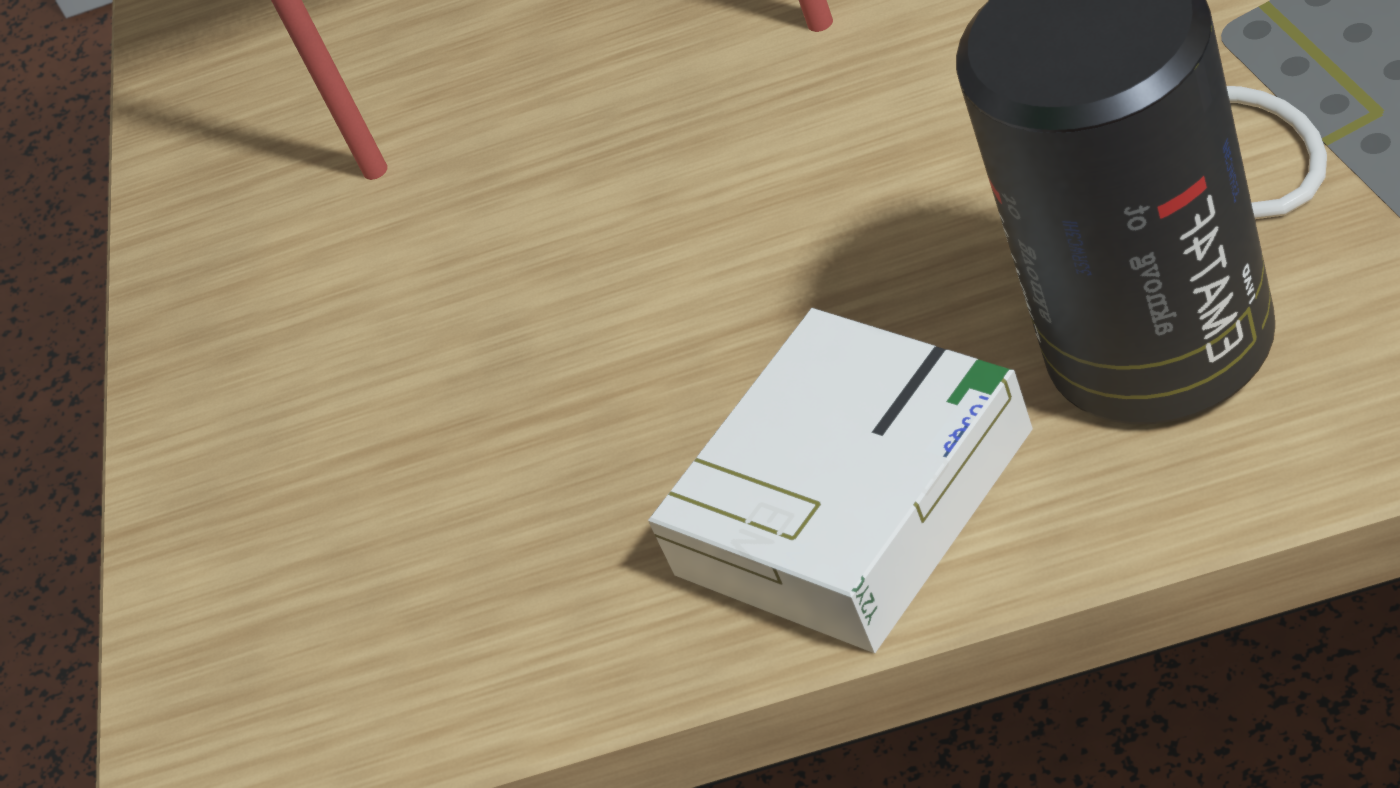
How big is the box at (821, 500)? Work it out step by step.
True size ≈ 8.9 cm
Edge pixels: (749, 604), (931, 345)
Apparent size = √((931 - 749)² + (604 - 345)²) = 317 px
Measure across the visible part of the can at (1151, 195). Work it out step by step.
True size ≈ 6.5 cm
Edge pixels: (1003, 227), (1245, 175)
Apparent size = √((1245 - 1003)² + (227 - 175)²) = 248 px
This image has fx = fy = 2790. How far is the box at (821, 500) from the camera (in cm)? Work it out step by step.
Depth = focal length × true size / apparent size = 2790 × 8.9 / 317 = 78.3 cm
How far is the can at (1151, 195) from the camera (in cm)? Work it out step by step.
Depth = focal length × true size / apparent size = 2790 × 6.5 / 248 = 73.1 cm
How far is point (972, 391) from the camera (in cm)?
76.9
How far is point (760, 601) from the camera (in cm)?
77.0
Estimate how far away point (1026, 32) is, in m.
0.715
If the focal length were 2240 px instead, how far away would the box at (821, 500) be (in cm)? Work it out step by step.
Depth = focal length × true size / apparent size = 2240 × 8.9 / 317 = 62.9 cm
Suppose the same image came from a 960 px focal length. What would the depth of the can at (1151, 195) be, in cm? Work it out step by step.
Depth = focal length × true size / apparent size = 960 × 6.5 / 248 = 25.2 cm
